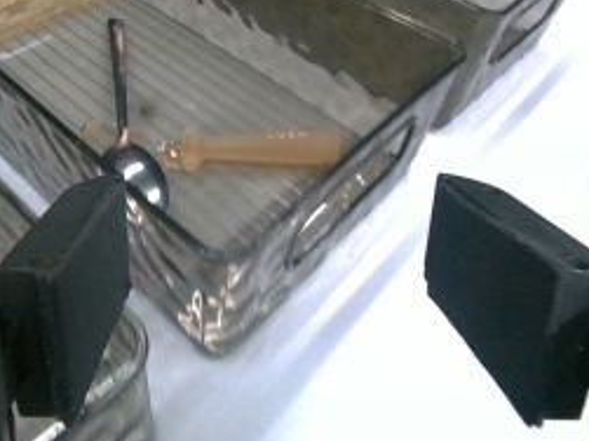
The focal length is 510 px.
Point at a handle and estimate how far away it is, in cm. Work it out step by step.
Position in the image: (292, 146)
Edge pixels: (181, 151), (341, 147)
Size in the image = √((341 - 181)² + (151 - 147)²) = 160 px
True size ≈ 8.2 cm
Depth = focal length · true size / size in the image = 510 · 8.2 / 160 = 26.1 cm
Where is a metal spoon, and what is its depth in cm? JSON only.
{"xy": [130, 158], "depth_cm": 24.7}
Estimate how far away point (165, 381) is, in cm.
19.5
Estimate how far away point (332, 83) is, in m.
0.284
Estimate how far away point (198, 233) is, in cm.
23.9
